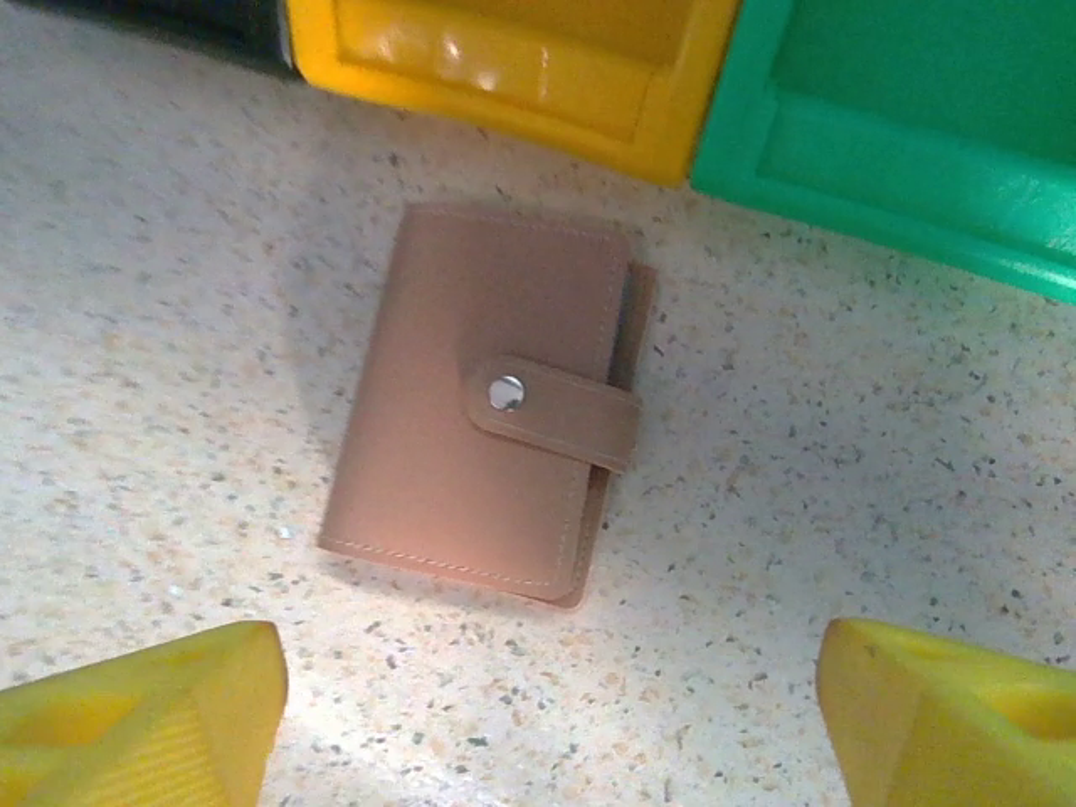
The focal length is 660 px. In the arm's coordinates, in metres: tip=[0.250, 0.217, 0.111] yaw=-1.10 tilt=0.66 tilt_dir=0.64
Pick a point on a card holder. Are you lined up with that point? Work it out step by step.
Card holder: pixel (479, 406)
Spot straight below the gripper: (593, 593)
Error right in the picture ≈ -0.028 m
Error up in the picture ≈ 0.051 m
Picture right, in the arm's axes = (cos(yaw), sin(yaw)) = (cos(-1.10), sin(-1.10)) = (0.454, -0.891)
Picture up, in the arm's axes = (-sin(yaw), cos(yaw)) = (0.891, 0.454)
Move = error right * picture right + error up * picture up = -0.028 * (0.454, -0.891) + 0.051 * (0.891, 0.454) = (0.033, 0.048) m
New position = tip + move = (0.250, 0.217) + (0.033, 0.048) = (0.283, 0.265) m
Distance to move = sqrt(0.033^2 + 0.048^2) = 0.058 m
Lined up (within 0.02 m)? 0.058 >= 0.02, so no
